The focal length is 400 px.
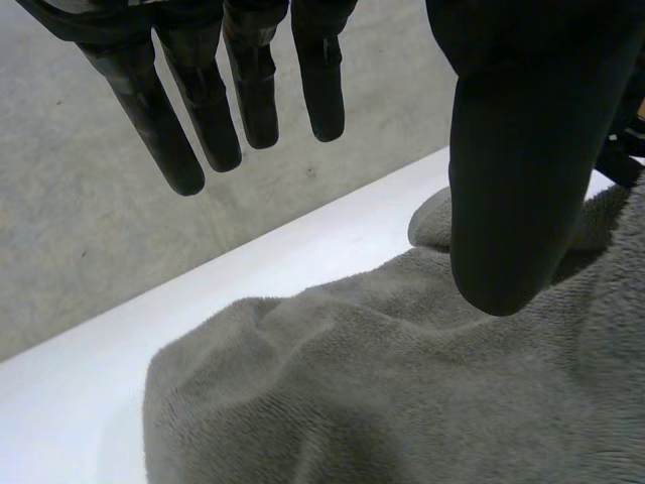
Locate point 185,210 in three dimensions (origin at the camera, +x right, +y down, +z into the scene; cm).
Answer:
(-23.9, -6.1, 68.7)

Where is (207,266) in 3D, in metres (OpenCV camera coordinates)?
(-0.204, 0.037, 0.692)

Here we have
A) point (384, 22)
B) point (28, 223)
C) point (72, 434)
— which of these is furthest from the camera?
point (384, 22)

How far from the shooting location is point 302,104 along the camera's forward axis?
2.480 feet

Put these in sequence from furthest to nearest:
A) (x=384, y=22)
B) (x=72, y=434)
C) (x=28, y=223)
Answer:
(x=384, y=22) > (x=28, y=223) > (x=72, y=434)

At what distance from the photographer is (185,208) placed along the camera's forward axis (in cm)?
68.7

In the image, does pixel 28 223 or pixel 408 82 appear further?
pixel 408 82

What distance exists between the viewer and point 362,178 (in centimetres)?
84.8

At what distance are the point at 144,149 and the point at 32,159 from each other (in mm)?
153

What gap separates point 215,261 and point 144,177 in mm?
181

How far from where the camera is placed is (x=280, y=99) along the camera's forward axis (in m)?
0.736

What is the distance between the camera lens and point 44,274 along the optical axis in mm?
603

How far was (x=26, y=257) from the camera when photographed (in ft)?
1.931

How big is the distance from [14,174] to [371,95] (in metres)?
0.643

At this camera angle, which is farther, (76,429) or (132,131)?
(132,131)

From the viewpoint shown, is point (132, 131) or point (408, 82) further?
point (408, 82)

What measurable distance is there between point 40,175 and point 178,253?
0.232 meters

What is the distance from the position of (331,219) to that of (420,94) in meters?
0.404

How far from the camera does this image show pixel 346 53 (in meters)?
0.785

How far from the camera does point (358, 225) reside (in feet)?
2.033

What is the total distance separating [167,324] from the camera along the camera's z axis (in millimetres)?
517

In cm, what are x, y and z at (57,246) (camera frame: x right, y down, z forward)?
(-41.0, 0.2, 60.5)

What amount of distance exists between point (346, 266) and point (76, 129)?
0.461 meters
